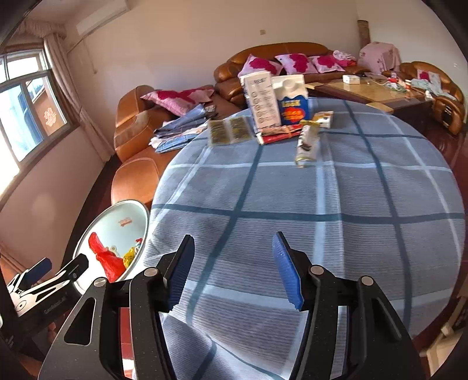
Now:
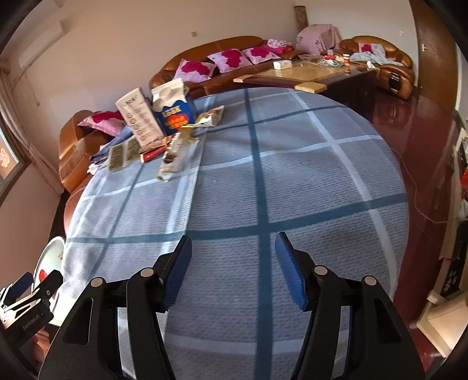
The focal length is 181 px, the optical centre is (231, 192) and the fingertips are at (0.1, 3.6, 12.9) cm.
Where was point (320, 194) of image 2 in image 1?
[423, 202]
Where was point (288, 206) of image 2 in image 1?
[407, 207]
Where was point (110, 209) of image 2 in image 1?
[228, 181]
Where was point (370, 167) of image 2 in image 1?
[447, 191]
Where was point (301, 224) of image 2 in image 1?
[416, 220]
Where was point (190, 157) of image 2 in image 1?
[318, 151]
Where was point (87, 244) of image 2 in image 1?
[198, 214]
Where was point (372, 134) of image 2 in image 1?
[446, 167]
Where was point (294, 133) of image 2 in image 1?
[398, 153]
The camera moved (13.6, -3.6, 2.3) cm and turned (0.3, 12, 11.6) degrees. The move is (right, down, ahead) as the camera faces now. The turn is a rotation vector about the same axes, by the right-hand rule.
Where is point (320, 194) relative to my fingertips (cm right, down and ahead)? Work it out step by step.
Same point in image 1: (423, 202)
Lens distortion: too large to triangulate
Estimated depth ≈ 16.3 cm
Right of the camera ≈ 8.7 cm
Down from the camera ≈ 0.2 cm
From the fingertips = (right, down, depth) − fingertips = (8.7, 0.2, 16.3) − (0.1, 3.6, 12.9) = (8.6, -3.4, 3.4) cm
Between the fingers? no
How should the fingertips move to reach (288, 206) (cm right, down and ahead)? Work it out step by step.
Same point in image 1: (407, 207)
Lens distortion: too large to triangulate
Estimated depth ≈ 16.8 cm
Right of the camera ≈ 5.5 cm
Down from the camera ≈ 1.4 cm
From the fingertips = (right, down, depth) − fingertips = (5.5, 1.4, 16.8) − (0.1, 3.6, 12.9) = (5.4, -2.2, 3.9) cm
Between the fingers? no
